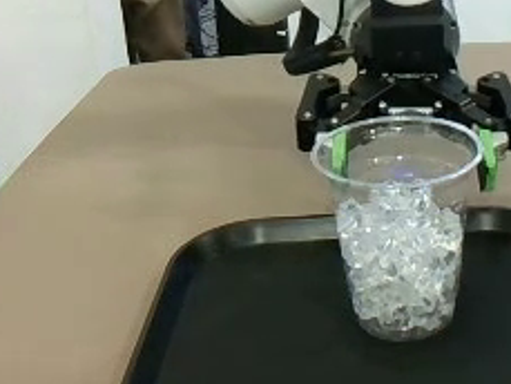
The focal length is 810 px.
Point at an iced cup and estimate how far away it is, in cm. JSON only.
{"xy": [400, 175], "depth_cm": 42.7}
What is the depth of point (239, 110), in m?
0.790
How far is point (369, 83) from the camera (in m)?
0.559
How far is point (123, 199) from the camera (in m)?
0.622
